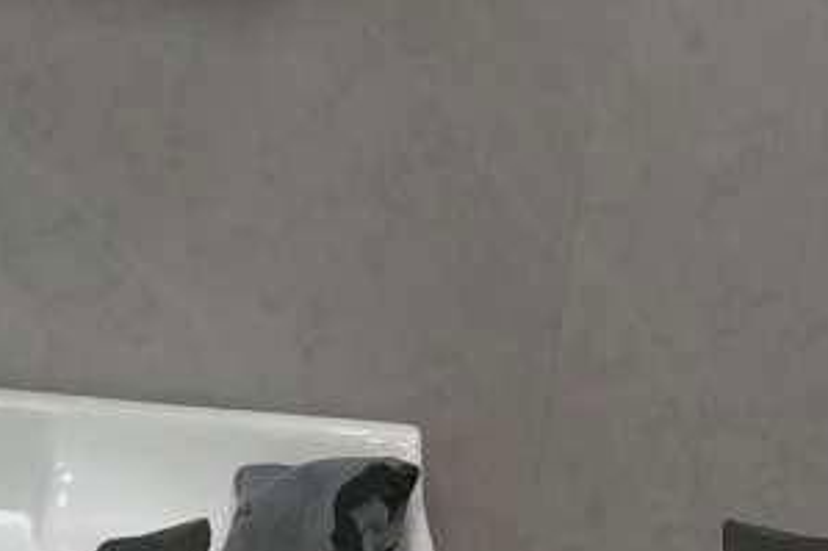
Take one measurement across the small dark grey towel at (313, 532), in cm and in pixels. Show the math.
Actual span: about 8.2 cm
Endpoints: (235, 517), (392, 548)
Span in the image = sqrt((392 - 235)^2 + (548 - 517)^2) = 160 px
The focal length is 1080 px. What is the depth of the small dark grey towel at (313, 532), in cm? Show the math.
Distance = focal length * actual span / span in the image = 1080 * 8.2 / 160 = 55.4 cm
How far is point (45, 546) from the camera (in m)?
0.596
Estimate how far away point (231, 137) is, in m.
0.631
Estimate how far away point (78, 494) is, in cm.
61.7
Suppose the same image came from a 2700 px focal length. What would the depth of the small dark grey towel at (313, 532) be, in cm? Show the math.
Distance = focal length * actual span / span in the image = 2700 * 8.2 / 160 = 138.4 cm
